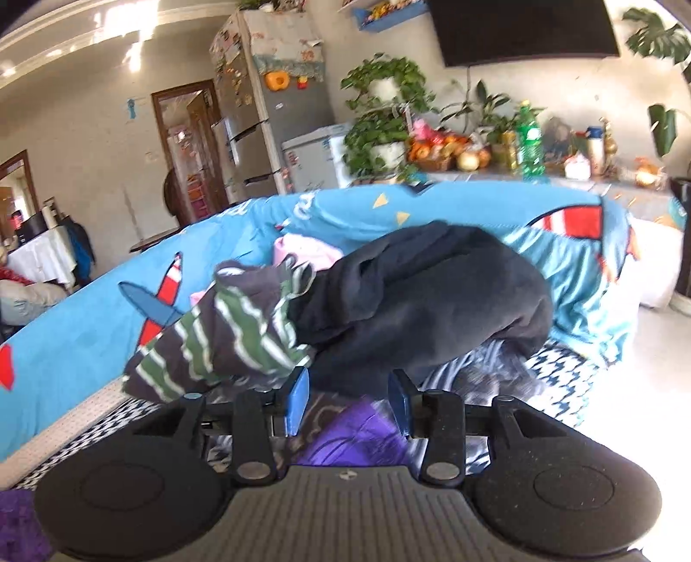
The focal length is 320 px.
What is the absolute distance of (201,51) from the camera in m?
3.00

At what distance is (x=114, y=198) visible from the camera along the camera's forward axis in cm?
293.2

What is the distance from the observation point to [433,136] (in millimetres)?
1428

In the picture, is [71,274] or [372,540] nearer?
[372,540]

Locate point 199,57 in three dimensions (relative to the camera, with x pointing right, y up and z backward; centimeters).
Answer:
(-195.6, 320.3, -302.6)

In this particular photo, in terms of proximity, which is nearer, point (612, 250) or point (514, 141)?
point (612, 250)

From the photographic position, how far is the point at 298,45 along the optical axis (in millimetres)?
1744

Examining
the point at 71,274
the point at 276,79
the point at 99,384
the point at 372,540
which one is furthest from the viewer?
the point at 276,79

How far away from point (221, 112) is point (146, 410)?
429.2cm

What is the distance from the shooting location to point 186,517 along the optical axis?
4.0 centimetres

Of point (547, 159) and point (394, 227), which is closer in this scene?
point (394, 227)

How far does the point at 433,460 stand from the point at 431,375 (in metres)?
0.19

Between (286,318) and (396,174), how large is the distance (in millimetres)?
1407

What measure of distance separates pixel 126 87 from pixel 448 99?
3761mm

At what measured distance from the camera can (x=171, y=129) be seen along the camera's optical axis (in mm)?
3307

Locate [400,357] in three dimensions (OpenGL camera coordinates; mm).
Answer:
(38, -41, -225)

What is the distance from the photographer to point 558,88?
943 millimetres

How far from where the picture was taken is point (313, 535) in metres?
0.04

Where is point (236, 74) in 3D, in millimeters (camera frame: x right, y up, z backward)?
(-774, 1584, -1759)

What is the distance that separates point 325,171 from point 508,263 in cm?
163.1

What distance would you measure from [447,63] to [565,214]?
1521mm

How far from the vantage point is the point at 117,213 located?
3.00m

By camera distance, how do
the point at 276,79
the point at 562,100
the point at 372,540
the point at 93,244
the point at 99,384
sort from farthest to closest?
the point at 93,244 > the point at 276,79 > the point at 562,100 > the point at 99,384 > the point at 372,540
